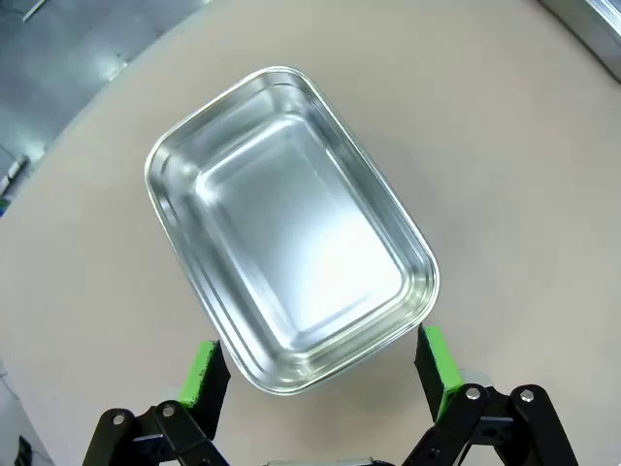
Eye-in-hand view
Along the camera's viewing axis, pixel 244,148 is two hundred seventy-one millimetres out.
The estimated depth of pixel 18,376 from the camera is two hundred eighty-four millimetres.
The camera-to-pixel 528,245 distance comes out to two hundred thirty millimetres.
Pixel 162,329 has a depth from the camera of two hundred sixty-three millimetres.
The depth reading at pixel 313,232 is two hundred fifty-four millimetres.
